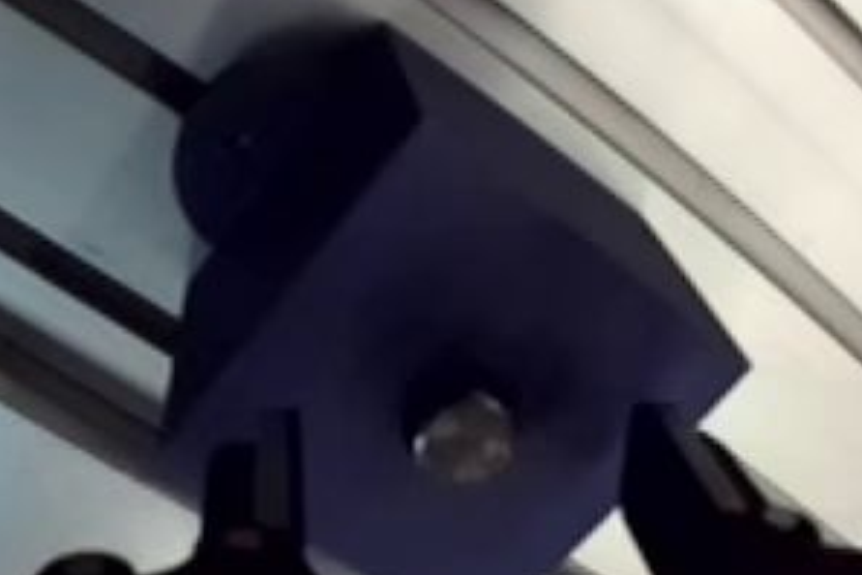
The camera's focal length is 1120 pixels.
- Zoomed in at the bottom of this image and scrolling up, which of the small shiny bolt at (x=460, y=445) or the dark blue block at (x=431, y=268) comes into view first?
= the small shiny bolt
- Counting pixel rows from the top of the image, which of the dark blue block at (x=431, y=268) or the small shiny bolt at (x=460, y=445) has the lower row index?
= the dark blue block
